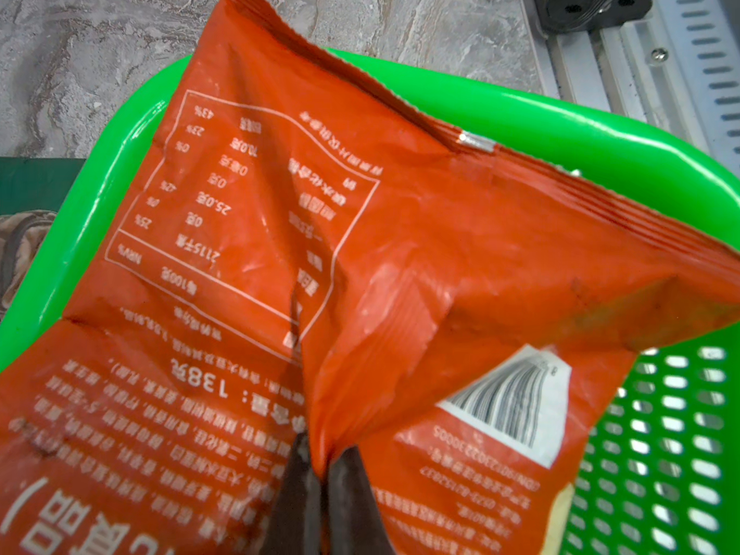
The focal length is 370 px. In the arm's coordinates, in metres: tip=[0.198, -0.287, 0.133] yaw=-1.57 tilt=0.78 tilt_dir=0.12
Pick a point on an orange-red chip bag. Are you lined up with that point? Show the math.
Orange-red chip bag: pixel (341, 257)
Where the gripper would land if lowered straight down: (323, 442)
Error right in the image: about 0.006 m
Error up in the image: about 0.043 m
Image right, in the arm's axes = (cos(yaw), sin(yaw)) = (cos(-1.57), sin(-1.57)) = (0.001, -1.000)
Image up, in the arm's axes = (-sin(yaw), cos(yaw)) = (1.000, 0.001)
Move = error right * image right + error up * image up = 0.006 * (0.001, -1.000) + 0.043 * (1.000, 0.001) = (0.043, -0.006) m
New position = tip + move = (0.198, -0.287) + (0.043, -0.006) = (0.241, -0.293) m
Length of the move = sqrt(0.043^2 + (-0.006)^2) = 0.043 m
Lined up (within 0.02 m)? 0.043 >= 0.02, so no
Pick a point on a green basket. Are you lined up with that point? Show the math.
Green basket: pixel (707, 467)
Where the gripper would land if lowered straight down: (323, 442)
Error right in the image: about 0.121 m
Error up in the image: about -0.013 m
Image right, in the arm's axes = (cos(yaw), sin(yaw)) = (cos(-1.57), sin(-1.57)) = (0.001, -1.000)
Image up, in the arm's axes = (-sin(yaw), cos(yaw)) = (1.000, 0.001)
Move = error right * image right + error up * image up = 0.121 * (0.001, -1.000) + (-0.013) * (1.000, 0.001) = (-0.013, -0.121) m
New position = tip + move = (0.198, -0.287) + (-0.013, -0.121) = (0.185, -0.408) m
Length of the move = sqrt((-0.013)^2 + (-0.121)^2) = 0.122 m
Lined up (within 0.02 m)? 0.122 >= 0.02, so no
